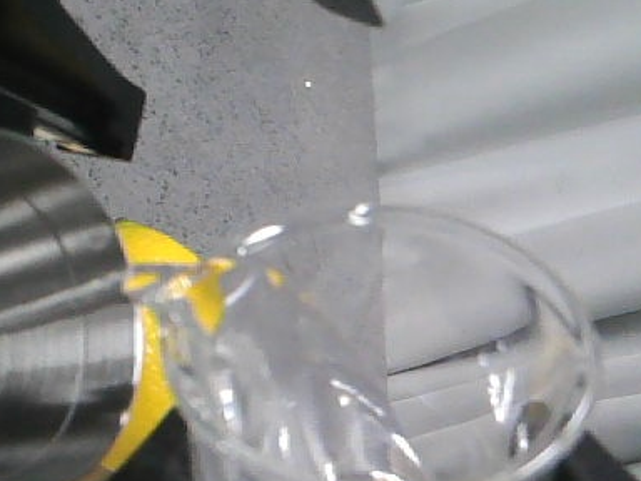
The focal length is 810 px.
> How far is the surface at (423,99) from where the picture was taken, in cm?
Depth: 76.4 cm.
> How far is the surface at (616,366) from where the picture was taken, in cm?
Depth: 57.2 cm.
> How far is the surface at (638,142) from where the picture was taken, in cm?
Depth: 68.3 cm.
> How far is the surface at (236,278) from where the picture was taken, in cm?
Depth: 9.3 cm.
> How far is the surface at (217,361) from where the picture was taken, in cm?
Depth: 9.3 cm.
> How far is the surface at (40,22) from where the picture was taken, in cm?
Depth: 16.6 cm.
